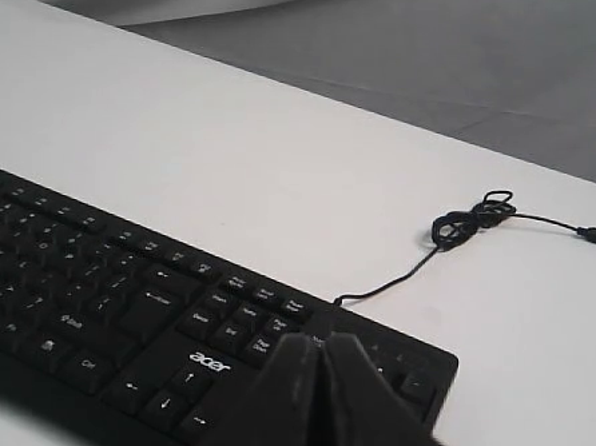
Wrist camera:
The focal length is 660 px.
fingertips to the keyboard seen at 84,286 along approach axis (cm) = 24
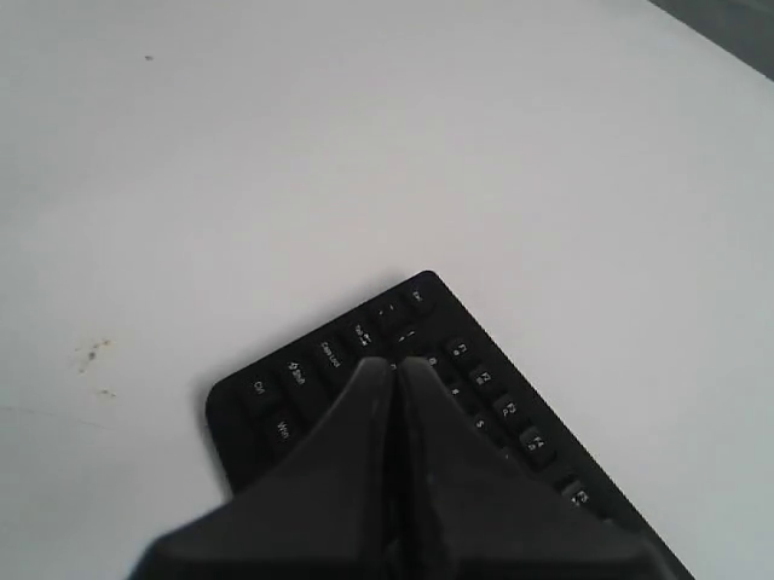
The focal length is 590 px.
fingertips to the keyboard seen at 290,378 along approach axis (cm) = 16
